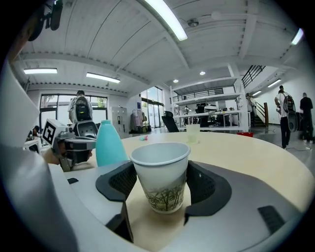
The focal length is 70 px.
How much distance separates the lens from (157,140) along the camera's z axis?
532 mm

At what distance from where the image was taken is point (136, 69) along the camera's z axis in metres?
2.299

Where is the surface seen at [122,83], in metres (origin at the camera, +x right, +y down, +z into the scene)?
(-1.863, -2.049, 3.099)

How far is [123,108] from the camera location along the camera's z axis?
374.5 centimetres

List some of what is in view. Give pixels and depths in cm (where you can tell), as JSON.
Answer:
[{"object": "bottle", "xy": [109, 145], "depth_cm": 14.5}, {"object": "cup", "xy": [162, 184]}]

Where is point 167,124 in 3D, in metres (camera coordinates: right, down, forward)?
(0.148, -0.014, 1.560)

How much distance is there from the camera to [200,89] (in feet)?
6.985

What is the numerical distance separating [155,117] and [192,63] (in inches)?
173.56

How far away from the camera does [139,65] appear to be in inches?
83.94

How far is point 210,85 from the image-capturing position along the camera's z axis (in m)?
1.781

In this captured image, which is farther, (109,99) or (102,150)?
(109,99)

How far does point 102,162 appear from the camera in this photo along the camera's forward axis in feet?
0.451

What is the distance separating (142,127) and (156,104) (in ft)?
7.335

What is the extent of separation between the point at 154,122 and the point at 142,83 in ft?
10.642

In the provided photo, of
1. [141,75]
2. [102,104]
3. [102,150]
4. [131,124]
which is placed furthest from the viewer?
[131,124]

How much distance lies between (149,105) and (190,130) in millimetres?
5631

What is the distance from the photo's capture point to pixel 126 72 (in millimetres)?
2304

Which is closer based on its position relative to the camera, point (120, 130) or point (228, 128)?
point (228, 128)
